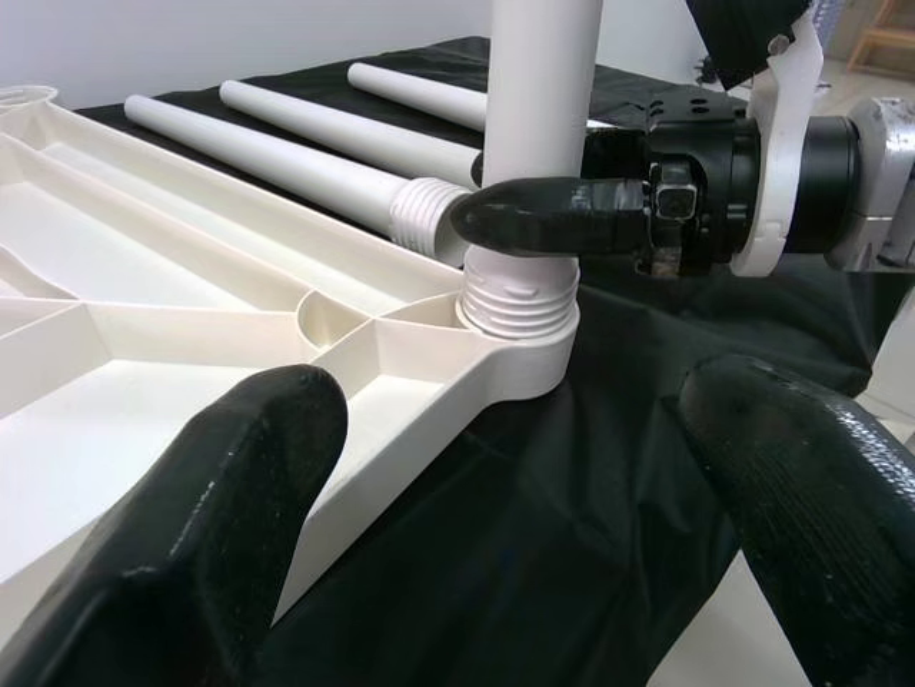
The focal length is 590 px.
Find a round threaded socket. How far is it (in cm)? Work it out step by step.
Location: (518, 322)
Edge pixels: (461, 288), (573, 302)
Size in pixels = √((573 − 461)² + (302 − 288)²) = 113 px
Real size ≈ 4.1 cm
Depth = focal length × real size ÷ size in pixels = 590 × 4.1 ÷ 113 = 21.4 cm
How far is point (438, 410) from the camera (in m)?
0.19
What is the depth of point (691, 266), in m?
0.19
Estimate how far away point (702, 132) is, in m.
0.18
